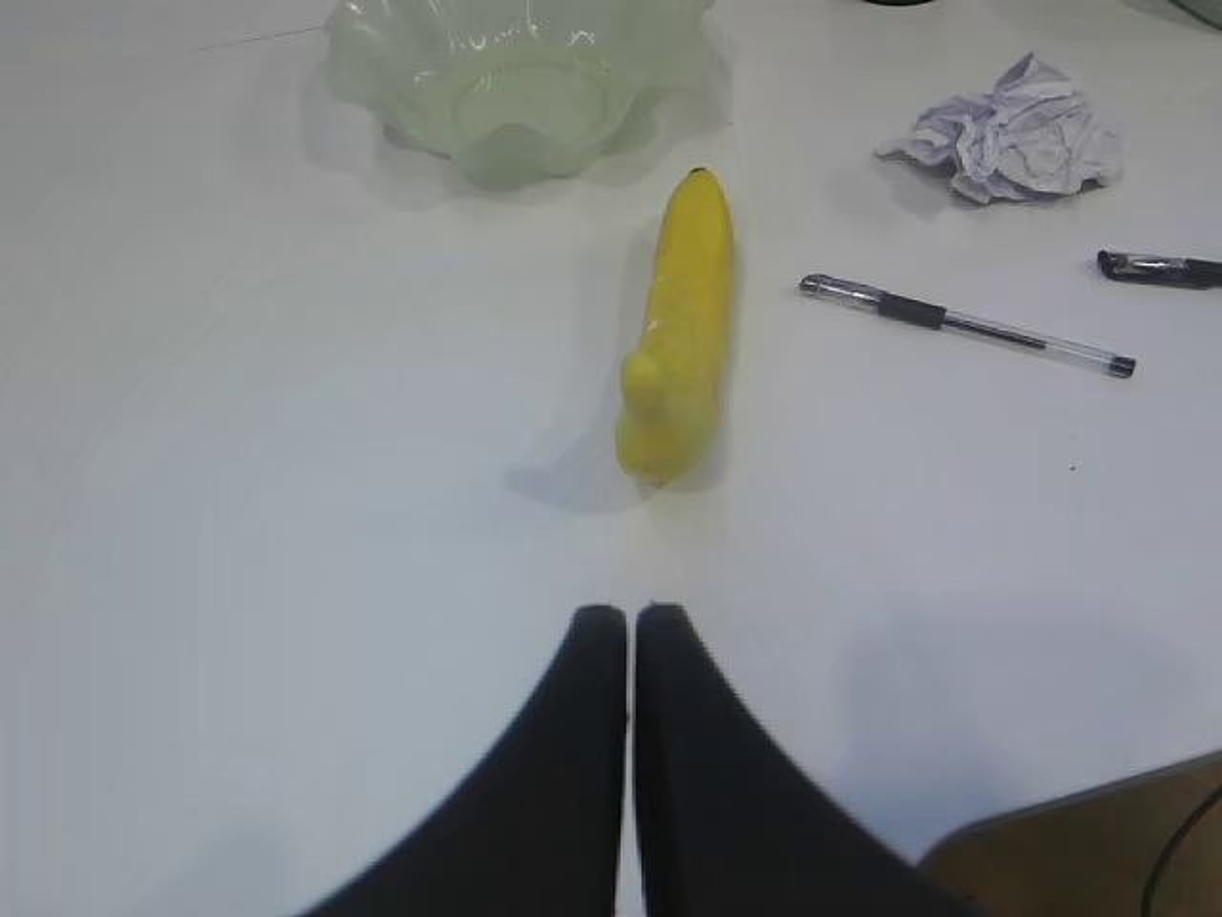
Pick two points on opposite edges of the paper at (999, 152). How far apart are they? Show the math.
Real size ≈ 6.5 cm
Edges: (969, 94), (1025, 201)
Apparent size = √((1025 − 969)² + (201 − 94)²) = 121 px
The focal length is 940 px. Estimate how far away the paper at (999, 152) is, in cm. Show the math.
Distance from the camera = focal length × real size / apparent size = 940 × 6.5 / 121 = 50.5 cm
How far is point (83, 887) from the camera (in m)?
0.317
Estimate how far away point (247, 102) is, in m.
0.588
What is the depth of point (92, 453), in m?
0.426
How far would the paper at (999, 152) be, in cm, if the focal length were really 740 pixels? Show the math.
Distance from the camera = focal length × real size / apparent size = 740 × 6.5 / 121 = 39.8 cm
